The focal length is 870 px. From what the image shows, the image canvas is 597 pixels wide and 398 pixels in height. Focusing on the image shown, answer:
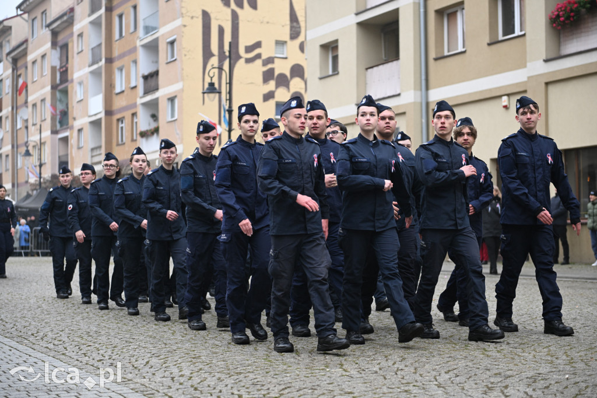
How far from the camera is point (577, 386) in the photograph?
5648 millimetres

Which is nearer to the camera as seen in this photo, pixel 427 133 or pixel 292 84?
pixel 427 133

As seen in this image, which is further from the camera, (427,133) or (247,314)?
(427,133)

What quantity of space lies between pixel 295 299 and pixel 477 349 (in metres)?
2.01

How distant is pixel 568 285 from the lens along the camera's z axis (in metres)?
14.2

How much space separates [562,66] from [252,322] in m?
14.0

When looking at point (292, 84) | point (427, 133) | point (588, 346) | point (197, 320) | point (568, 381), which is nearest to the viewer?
point (568, 381)

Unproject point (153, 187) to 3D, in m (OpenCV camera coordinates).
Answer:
(-1.70, -0.14, 10.14)

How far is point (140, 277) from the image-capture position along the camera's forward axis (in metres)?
12.4

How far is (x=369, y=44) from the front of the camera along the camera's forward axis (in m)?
26.6

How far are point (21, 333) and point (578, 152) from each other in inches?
568

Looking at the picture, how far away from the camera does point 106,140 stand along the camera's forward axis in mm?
45594

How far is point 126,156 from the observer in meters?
43.8

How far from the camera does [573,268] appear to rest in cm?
1848

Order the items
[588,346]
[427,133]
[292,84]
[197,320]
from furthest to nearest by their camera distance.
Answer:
[292,84]
[427,133]
[197,320]
[588,346]

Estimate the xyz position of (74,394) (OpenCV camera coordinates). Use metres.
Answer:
(-1.50, 1.31, 5.83)

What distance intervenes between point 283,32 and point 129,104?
8856 millimetres

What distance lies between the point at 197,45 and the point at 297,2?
614cm

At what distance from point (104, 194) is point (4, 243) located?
8.45 metres

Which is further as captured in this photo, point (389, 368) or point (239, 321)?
point (239, 321)

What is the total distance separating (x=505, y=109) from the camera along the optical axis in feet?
69.6

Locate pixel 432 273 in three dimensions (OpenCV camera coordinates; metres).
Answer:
(1.20, 0.67, 7.80)

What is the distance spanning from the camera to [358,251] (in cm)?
755
